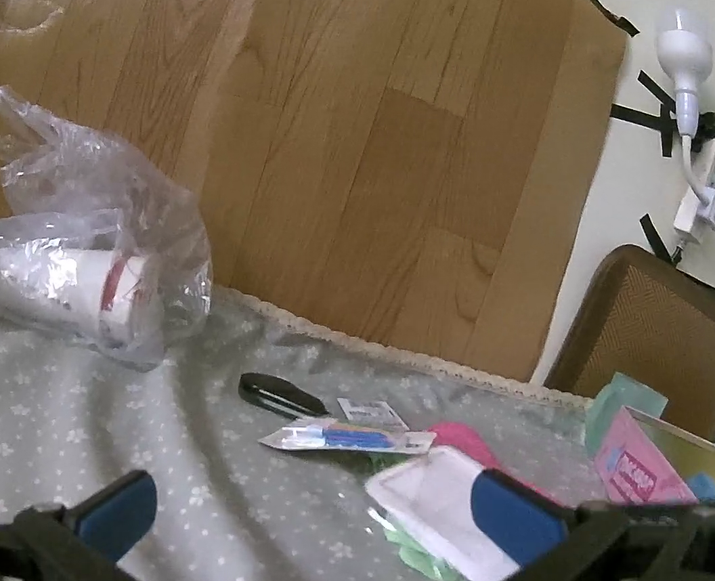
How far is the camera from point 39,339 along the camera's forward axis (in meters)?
0.32

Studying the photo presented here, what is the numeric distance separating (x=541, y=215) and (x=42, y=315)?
0.50 metres

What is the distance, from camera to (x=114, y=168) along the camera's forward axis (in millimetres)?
401

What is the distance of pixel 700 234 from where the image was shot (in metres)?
0.53

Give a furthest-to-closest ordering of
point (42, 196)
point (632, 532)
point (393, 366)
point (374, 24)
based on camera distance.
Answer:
point (393, 366) > point (374, 24) > point (42, 196) > point (632, 532)

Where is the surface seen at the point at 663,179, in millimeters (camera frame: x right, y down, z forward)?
(394, -153, 549)

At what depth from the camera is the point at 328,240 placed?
49.6 cm

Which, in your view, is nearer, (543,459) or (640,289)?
(543,459)

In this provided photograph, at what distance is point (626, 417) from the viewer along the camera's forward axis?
0.44m

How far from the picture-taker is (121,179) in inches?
15.86

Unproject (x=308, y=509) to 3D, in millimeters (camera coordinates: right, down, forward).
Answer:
(-25, 114, 243)

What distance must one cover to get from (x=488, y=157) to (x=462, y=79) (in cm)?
8.6

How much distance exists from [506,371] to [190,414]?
15.10 inches

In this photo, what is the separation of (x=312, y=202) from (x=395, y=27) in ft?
0.66

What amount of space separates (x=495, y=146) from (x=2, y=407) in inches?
19.29

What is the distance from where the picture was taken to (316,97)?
0.46 metres

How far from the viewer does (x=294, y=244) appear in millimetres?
492

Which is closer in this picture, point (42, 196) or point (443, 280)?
point (42, 196)

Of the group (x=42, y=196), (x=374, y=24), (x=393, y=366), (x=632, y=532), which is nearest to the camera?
(x=632, y=532)

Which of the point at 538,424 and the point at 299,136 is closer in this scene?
the point at 299,136

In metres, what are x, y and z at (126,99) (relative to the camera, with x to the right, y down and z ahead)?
(-0.222, -0.196, 0.435)

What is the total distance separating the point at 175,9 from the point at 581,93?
44.1 cm

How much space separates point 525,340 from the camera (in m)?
0.56
